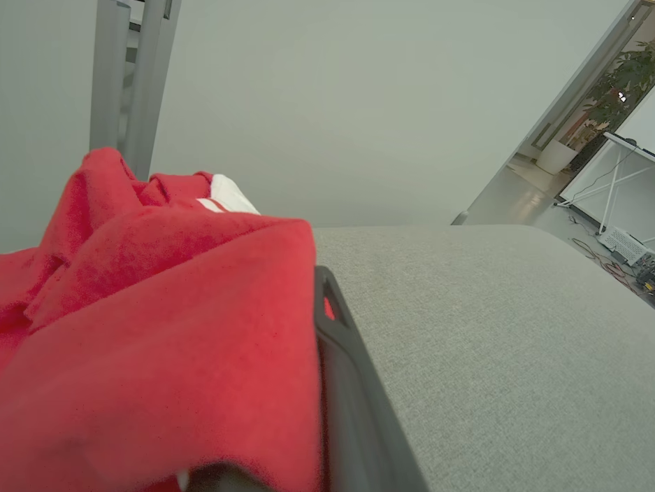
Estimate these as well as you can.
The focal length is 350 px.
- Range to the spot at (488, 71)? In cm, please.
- Close to 73.7 centimeters.
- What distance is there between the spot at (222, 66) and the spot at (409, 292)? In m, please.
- It comes to 0.374 meters.
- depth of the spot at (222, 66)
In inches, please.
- Depth: 17.5 inches.
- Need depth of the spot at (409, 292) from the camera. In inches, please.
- The depth is 13.5 inches.
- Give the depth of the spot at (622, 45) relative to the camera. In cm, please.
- Depth: 349.0 centimeters.
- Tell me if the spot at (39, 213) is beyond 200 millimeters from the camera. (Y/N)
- Y.
